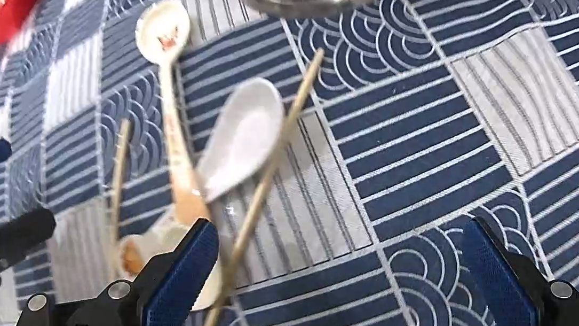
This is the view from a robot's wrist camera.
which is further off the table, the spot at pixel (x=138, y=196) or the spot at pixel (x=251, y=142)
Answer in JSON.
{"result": "spot at pixel (x=251, y=142)"}
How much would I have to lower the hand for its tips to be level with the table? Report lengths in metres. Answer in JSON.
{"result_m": 0.018}
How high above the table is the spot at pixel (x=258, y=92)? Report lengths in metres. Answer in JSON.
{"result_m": 0.030}
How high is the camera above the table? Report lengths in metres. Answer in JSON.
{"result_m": 0.151}
